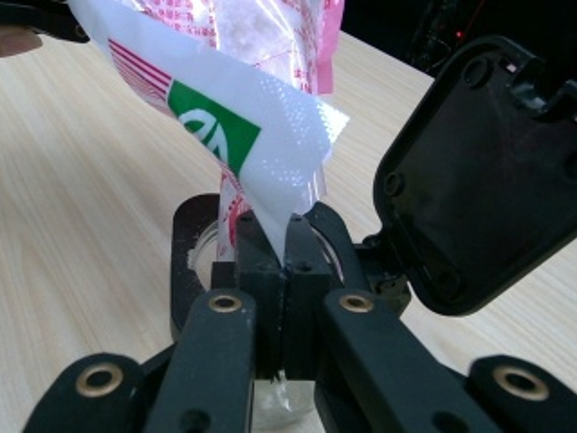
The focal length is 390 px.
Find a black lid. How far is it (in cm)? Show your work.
Position in the image: (485, 172)
Opposite edges: (420, 297), (567, 81)
Apparent size = √((567 - 420)² + (297 - 81)²) = 261 px
Physical size ≈ 7.3 cm
Depth = focal length · physical size / apparent size = 390 · 7.3 / 261 = 10.9 cm
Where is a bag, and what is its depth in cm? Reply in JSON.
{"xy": [276, 172], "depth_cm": 8.2}
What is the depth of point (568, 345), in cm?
24.0
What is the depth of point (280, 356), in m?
0.082
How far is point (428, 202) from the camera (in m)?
0.137
